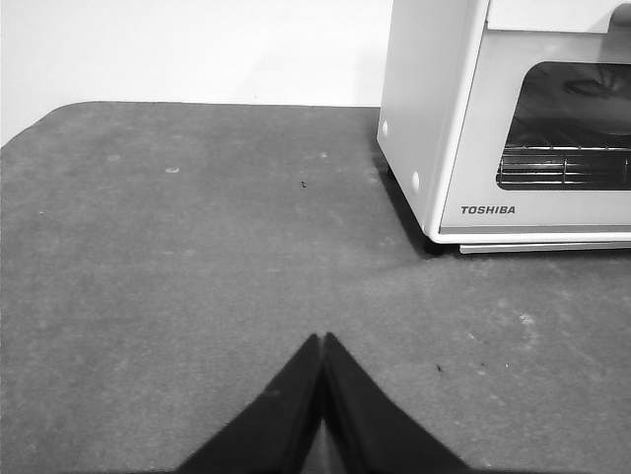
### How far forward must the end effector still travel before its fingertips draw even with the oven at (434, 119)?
22.6 cm.

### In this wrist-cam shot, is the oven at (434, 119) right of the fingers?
Yes.

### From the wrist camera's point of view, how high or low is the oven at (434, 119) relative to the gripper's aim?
Up: 3.8 cm.

